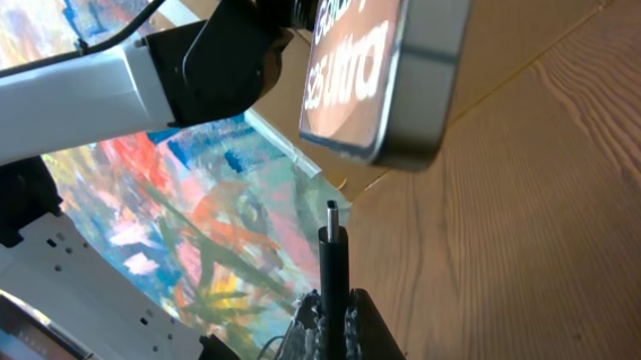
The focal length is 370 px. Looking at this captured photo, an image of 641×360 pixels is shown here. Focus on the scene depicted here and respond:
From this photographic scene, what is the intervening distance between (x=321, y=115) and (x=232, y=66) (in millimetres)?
144

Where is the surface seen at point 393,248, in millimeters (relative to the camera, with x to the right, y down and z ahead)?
(113, 106, 562)

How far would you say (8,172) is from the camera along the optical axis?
0.304 meters

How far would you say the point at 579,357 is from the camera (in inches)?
9.77

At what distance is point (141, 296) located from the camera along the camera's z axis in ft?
1.200

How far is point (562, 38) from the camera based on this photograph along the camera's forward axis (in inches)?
24.04

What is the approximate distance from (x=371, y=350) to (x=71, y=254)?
13.81 inches

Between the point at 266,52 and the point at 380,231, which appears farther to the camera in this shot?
the point at 380,231

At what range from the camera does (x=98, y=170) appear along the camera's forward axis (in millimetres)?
1044

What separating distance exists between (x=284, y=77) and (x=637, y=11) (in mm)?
575

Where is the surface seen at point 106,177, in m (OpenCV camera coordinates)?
(-0.611, -0.006, 1.051)

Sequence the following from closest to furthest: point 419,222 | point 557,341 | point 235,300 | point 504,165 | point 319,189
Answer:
point 557,341
point 504,165
point 419,222
point 319,189
point 235,300

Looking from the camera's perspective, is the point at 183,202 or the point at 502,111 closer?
the point at 502,111

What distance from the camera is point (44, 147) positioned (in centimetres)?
24.0

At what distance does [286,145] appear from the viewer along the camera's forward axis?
85.1cm

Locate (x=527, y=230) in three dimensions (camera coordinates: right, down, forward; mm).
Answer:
(212, 52, 370)

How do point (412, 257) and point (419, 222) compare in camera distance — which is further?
point (419, 222)

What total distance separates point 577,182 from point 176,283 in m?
1.201

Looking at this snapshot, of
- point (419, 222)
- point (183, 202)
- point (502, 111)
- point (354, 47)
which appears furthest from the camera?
point (183, 202)

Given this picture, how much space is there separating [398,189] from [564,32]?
1.277 ft

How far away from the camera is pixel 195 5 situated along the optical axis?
0.685 m

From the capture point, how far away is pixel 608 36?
0.501 metres

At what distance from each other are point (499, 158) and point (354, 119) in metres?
0.512
